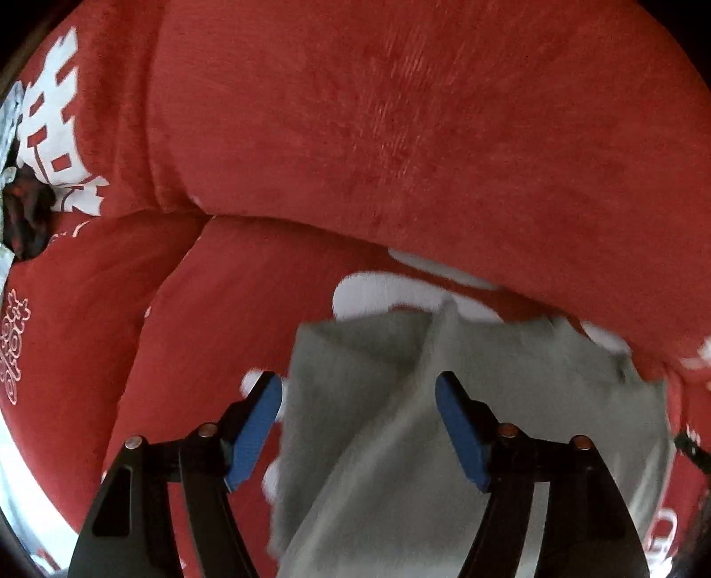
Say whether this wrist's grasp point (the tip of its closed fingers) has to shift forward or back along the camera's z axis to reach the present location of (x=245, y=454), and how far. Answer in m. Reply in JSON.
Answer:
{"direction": "back", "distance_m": 0.053}

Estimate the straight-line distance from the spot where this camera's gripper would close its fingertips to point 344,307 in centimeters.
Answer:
6.2

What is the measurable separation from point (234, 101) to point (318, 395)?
0.638 ft

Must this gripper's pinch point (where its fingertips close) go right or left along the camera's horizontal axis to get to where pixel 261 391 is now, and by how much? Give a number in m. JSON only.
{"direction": "left", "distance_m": 0.038}

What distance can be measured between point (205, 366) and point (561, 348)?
276 millimetres

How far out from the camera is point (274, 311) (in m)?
0.192

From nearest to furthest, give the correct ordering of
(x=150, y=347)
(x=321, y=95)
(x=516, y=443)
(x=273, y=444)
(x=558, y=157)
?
(x=516, y=443)
(x=558, y=157)
(x=321, y=95)
(x=273, y=444)
(x=150, y=347)

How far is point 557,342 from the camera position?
0.578 feet

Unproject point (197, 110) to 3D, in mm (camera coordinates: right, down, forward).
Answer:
(-118, -141, 142)

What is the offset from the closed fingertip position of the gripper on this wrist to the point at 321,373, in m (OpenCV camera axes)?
(-0.021, 0.008, 0.030)

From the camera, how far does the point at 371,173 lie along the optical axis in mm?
158

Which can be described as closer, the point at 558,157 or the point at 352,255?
the point at 558,157

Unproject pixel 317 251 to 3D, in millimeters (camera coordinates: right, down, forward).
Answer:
(-31, -39, 211)

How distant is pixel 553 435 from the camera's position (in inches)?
5.90

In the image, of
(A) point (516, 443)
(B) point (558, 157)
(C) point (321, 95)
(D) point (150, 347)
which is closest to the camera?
(A) point (516, 443)

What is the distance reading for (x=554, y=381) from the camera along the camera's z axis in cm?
16.6

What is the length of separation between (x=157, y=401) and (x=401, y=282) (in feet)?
0.702

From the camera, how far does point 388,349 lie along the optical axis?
172 millimetres

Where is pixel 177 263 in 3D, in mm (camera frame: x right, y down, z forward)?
(-185, -39, 239)

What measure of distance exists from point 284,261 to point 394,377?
120mm

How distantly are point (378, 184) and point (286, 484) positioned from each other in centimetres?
19.2

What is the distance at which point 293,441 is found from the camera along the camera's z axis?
0.142m

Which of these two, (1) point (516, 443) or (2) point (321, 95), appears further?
(2) point (321, 95)

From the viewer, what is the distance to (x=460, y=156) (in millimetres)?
121

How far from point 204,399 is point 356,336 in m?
0.119

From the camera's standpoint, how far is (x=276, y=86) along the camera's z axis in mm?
115

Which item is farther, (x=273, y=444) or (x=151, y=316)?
(x=151, y=316)
